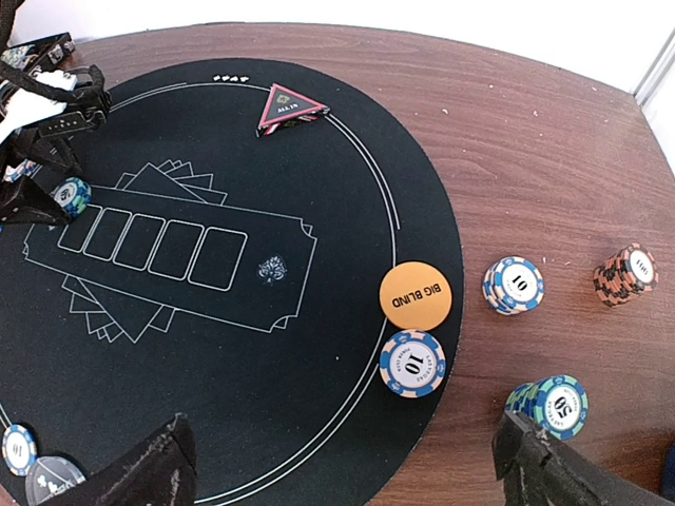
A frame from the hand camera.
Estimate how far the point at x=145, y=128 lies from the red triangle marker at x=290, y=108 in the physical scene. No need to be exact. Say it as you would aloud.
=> fifteen centimetres
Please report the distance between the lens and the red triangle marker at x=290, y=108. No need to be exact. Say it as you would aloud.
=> thirty centimetres
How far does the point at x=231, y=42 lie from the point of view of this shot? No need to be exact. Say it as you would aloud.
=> thirty-eight centimetres
